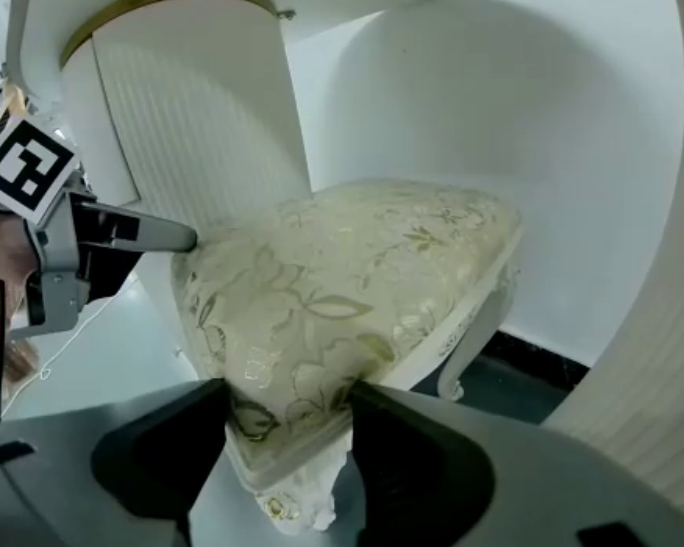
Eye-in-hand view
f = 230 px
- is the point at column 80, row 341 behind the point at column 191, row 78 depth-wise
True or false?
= true
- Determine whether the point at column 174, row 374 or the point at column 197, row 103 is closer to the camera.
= point at column 197, row 103
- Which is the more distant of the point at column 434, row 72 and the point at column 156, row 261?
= point at column 434, row 72
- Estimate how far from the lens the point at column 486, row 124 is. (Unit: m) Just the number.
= 0.351
